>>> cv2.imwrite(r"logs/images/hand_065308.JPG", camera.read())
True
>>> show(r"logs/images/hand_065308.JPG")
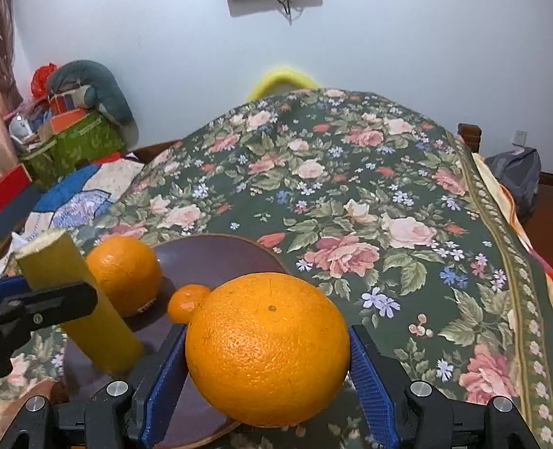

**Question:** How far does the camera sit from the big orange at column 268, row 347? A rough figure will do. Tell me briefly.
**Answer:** 3 inches.

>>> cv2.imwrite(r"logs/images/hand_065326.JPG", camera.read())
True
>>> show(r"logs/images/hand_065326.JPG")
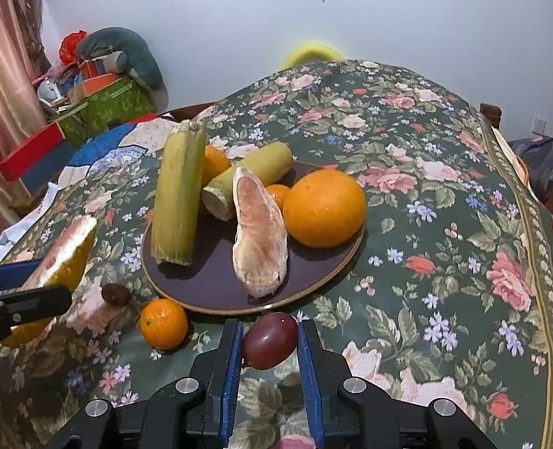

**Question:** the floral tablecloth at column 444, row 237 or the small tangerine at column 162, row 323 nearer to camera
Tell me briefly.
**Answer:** Going with the small tangerine.

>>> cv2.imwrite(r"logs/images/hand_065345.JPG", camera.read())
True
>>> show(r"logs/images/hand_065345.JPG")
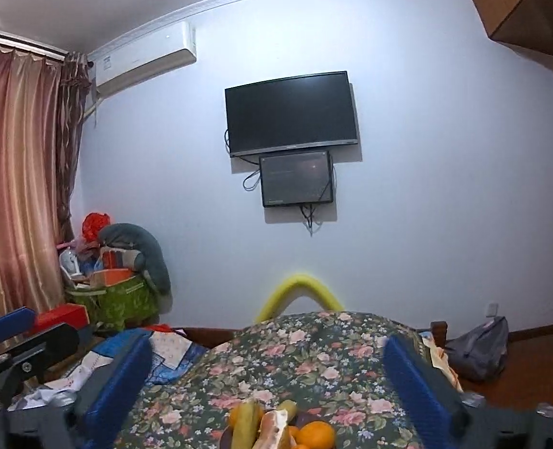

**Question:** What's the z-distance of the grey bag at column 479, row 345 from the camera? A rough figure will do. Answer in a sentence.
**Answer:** That's 47 inches.

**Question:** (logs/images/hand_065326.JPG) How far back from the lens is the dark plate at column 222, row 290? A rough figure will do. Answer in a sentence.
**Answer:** The camera is 8 inches from the dark plate at column 222, row 290.

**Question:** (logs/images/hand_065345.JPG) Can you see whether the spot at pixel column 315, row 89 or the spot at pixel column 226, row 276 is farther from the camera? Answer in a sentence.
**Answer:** The spot at pixel column 226, row 276 is more distant.

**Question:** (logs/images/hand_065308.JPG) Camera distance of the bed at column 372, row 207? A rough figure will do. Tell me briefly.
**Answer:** Roughly 12 inches.

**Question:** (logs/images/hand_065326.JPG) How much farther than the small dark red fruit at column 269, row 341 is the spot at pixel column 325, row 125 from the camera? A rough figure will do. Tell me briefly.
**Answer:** About 13 inches.

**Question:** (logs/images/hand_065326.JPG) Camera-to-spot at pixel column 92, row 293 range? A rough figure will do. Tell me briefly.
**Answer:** 9 inches.

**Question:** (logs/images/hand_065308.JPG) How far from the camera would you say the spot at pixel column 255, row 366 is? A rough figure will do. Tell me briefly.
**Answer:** Estimated at 3 inches.

